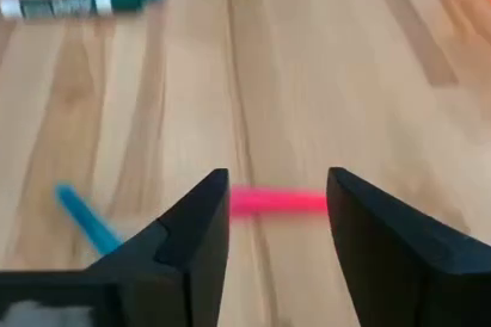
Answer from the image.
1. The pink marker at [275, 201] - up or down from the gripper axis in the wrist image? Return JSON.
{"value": "down"}
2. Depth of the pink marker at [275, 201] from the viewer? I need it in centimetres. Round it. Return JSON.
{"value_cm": 23}
